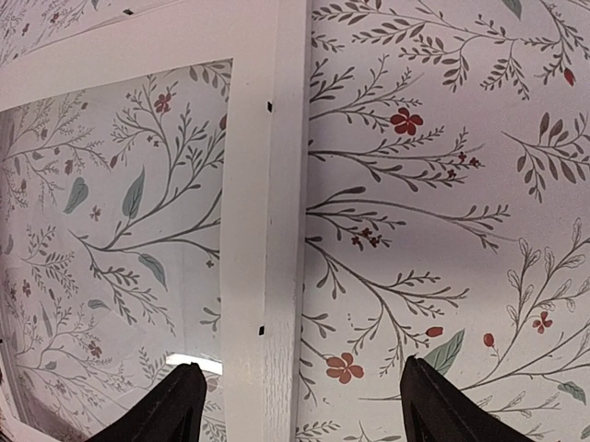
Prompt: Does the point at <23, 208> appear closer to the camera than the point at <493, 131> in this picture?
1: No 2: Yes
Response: 1

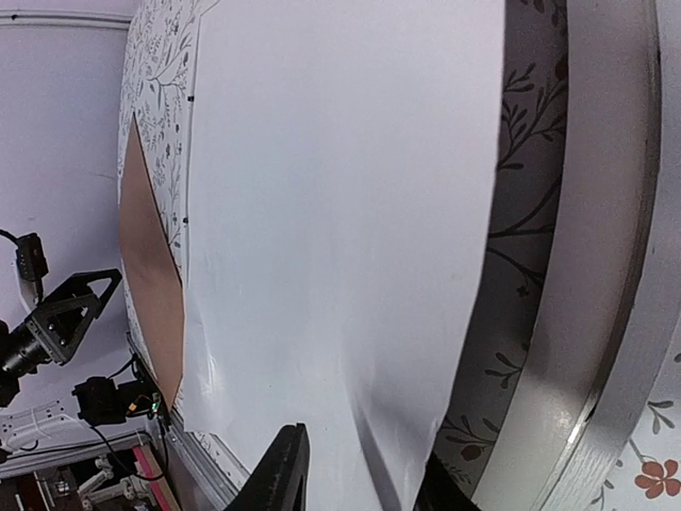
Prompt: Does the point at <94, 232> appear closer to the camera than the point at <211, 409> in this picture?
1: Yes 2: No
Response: 2

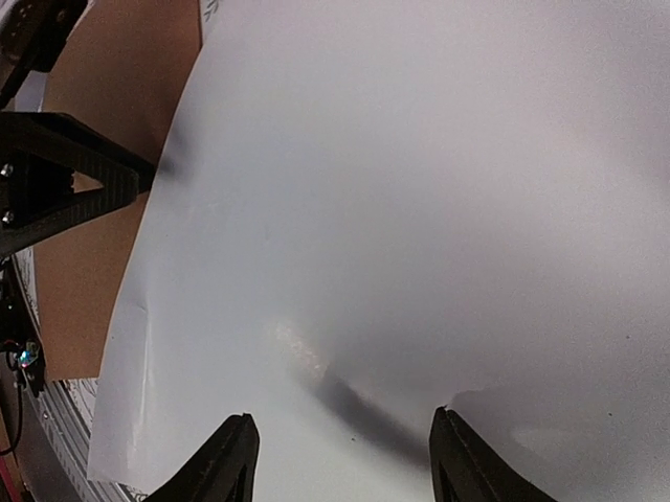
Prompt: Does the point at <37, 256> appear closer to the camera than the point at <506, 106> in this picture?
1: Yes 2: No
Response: 2

